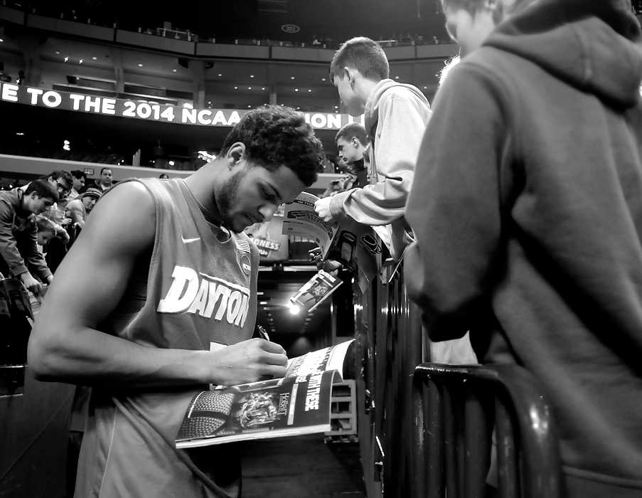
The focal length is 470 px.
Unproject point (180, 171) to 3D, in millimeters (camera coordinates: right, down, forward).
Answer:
(-6410, -3531, 21500)

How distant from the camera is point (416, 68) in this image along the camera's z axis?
2461 cm

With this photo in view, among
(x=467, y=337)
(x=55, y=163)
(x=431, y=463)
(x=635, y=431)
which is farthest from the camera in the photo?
(x=55, y=163)

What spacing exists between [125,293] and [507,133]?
38.7 inches

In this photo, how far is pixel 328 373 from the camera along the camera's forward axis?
1028mm

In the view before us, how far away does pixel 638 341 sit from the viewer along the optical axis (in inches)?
23.8

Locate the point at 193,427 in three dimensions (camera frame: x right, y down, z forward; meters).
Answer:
(-0.27, 0.37, 0.98)

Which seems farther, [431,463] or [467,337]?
[467,337]

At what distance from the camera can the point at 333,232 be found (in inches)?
97.3

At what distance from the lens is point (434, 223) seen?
70 cm

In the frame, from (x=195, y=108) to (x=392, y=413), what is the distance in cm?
2375

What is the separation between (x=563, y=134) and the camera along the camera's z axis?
2.10 ft

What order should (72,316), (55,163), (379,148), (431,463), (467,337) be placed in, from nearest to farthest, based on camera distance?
(431,463)
(72,316)
(467,337)
(379,148)
(55,163)

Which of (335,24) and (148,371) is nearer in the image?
(148,371)

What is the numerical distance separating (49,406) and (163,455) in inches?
84.1

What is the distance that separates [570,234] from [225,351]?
0.85 meters

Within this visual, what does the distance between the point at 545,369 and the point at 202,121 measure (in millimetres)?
23495

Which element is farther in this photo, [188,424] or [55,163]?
[55,163]

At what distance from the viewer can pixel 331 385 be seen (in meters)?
0.97

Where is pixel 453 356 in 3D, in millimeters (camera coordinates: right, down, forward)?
(430, 348, 1519)

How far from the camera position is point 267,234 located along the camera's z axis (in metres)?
6.08

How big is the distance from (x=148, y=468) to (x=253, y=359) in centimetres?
35

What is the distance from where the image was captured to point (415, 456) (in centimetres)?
126
